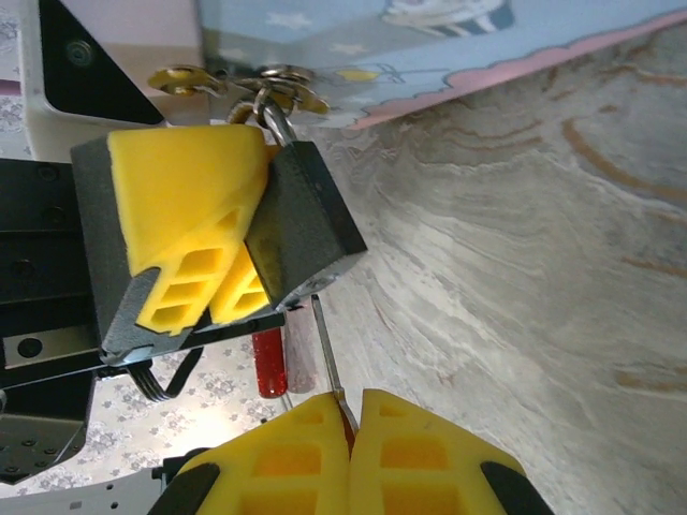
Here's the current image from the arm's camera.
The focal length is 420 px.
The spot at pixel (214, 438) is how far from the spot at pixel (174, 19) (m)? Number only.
0.764
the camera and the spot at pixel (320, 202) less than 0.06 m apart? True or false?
false
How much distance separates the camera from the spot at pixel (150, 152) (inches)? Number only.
3.7
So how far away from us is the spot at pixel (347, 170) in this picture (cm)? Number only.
22.9
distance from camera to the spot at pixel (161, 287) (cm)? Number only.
10.1
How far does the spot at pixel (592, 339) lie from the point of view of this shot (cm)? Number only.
8.3
